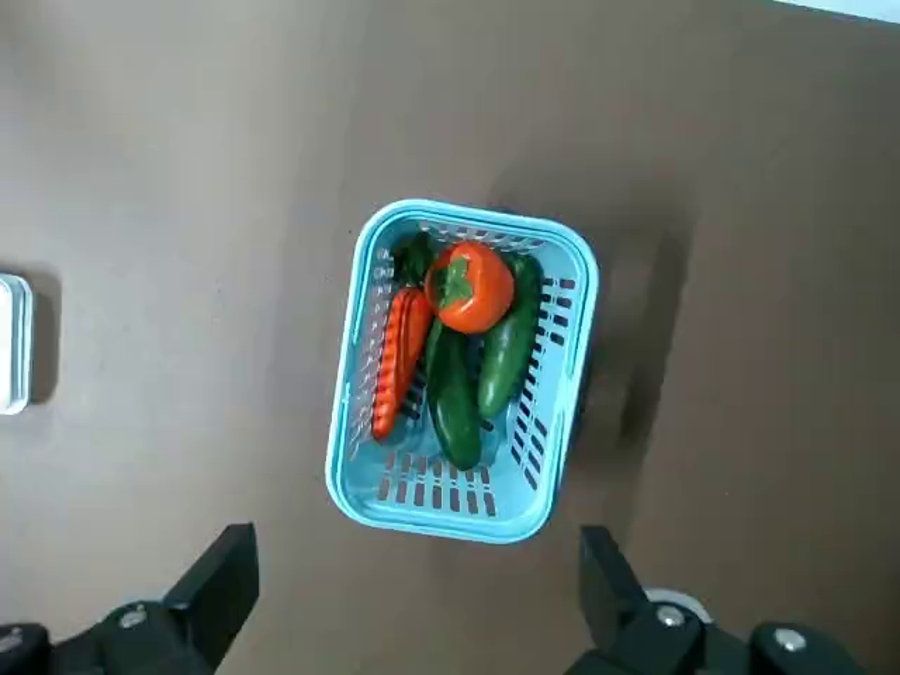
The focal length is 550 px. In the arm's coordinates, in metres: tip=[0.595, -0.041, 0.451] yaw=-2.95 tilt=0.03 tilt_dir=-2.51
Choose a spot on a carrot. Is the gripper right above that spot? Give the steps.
Carrot: pixel (411, 310)
Spot straight below the gripper: (434, 352)
Gap right in the image: about -0.023 m
Gap up in the image: about 0.043 m
Image right, in the arm's axes = (cos(yaw), sin(yaw)) = (cos(-2.95), sin(-2.95)) = (-0.982, -0.190)
Image up, in the arm's axes = (-sin(yaw), cos(yaw)) = (0.190, -0.982)
Move = gap right * image right + gap up * image up = -0.023 * (-0.982, -0.190) + 0.043 * (0.190, -0.982) = (0.031, -0.038) m
Target = tip + move = (0.595, -0.041) + (0.031, -0.038) = (0.626, -0.079) m
Length of the move = sqrt(0.031^2 + (-0.038)^2) = 0.049 m
Lined up (within 0.02 m)? 0.049 >= 0.02, so no
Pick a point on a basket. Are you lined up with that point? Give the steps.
Basket: pixel (395, 484)
Spot straight below the gripper: (434, 352)
Gap right in the image: about -0.039 m
Gap up in the image: about -0.121 m
Image right, in the arm's axes = (cos(yaw), sin(yaw)) = (cos(-2.95), sin(-2.95)) = (-0.982, -0.190)
Image up, in the arm's axes = (-sin(yaw), cos(yaw)) = (0.190, -0.982)
Move = gap right * image right + gap up * image up = -0.039 * (-0.982, -0.190) + (-0.121) * (0.190, -0.982) = (0.015, 0.126) m
Target = tip + move = (0.595, -0.041) + (0.015, 0.126) = (0.610, 0.085) m
Length of the move = sqrt(0.015^2 + 0.126^2) = 0.127 m
Lined up (within 0.02 m)? 0.127 >= 0.02, so no
